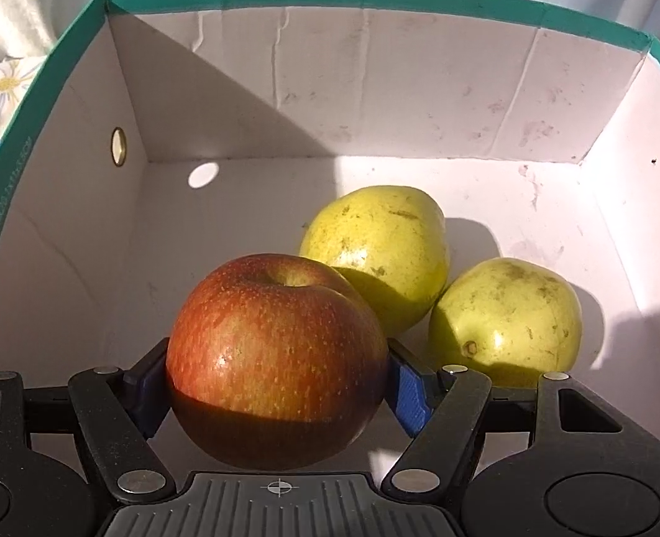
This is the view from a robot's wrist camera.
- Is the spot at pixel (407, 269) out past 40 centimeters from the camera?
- no
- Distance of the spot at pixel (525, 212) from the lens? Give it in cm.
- It's 24.9 centimeters away.
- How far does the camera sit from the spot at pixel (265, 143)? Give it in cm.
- Approximately 24.4 centimeters.
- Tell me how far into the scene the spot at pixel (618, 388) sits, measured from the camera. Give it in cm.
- 20.1 centimeters or so.
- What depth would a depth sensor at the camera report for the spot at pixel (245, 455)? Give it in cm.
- Close to 10.6 centimeters.
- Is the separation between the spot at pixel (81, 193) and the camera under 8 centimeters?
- no
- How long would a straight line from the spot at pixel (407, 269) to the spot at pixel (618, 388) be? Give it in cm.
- ~14.0 centimeters
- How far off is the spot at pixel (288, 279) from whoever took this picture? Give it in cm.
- About 12.2 centimeters from the camera.
